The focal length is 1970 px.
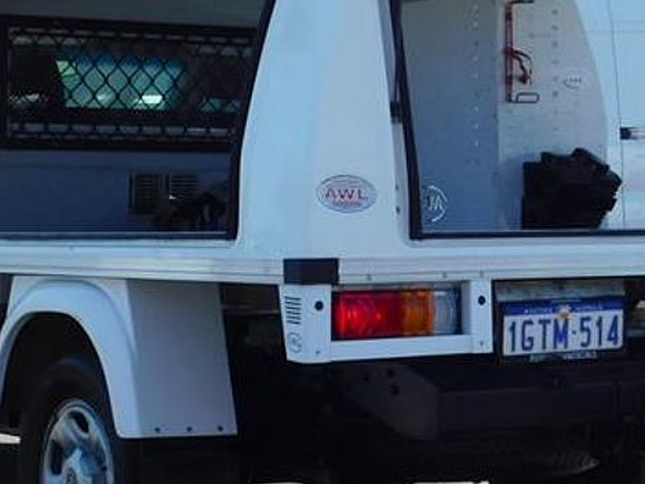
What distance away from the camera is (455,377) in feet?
17.4

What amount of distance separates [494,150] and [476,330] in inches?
55.7

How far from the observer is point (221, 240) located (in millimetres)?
5480

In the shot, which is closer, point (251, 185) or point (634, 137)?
point (251, 185)

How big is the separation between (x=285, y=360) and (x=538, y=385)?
926 mm

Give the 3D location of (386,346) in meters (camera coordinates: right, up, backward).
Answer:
(0.17, -0.28, -5.22)

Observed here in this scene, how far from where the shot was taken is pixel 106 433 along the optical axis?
5.89 meters

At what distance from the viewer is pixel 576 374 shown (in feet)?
18.2

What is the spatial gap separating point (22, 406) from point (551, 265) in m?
2.03

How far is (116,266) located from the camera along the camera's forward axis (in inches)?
229

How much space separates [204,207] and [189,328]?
2162 mm

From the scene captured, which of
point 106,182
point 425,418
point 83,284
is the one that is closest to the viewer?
point 425,418

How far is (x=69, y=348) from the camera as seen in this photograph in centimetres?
639

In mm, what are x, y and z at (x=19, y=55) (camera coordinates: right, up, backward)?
(-1205, 741, -7840)

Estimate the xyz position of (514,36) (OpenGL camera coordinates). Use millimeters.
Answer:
(651, 695, -6643)

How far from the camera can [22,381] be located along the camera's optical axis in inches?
260

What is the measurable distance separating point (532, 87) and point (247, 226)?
169 centimetres

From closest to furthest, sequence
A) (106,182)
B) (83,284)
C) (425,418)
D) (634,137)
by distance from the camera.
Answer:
(425,418) < (83,284) < (106,182) < (634,137)

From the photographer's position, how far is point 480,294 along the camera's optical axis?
17.6 feet

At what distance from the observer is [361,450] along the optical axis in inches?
226

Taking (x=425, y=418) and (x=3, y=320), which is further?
(x=3, y=320)

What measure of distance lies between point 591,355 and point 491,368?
0.40 meters
